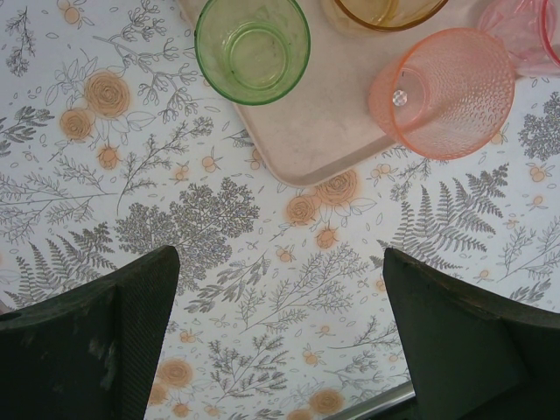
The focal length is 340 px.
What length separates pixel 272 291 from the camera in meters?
0.362

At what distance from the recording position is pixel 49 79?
296mm

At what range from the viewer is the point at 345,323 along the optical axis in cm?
37.4

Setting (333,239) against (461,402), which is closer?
(461,402)

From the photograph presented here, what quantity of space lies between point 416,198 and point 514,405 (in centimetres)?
28.4

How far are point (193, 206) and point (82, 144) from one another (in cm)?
11.5

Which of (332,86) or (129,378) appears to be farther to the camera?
(332,86)

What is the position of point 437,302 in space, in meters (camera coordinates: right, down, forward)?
(0.045, 0.026, 0.096)

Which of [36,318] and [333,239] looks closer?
[36,318]

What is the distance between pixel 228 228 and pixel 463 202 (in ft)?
0.760

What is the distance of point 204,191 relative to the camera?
32.8 cm

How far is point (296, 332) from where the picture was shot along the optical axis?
377 millimetres

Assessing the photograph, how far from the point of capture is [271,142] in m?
0.312

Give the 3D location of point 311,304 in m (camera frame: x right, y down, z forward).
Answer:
(0.038, 0.101, 0.367)

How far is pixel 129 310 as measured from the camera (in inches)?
3.98

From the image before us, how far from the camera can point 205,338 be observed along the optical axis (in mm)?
379

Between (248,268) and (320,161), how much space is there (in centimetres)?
13.0
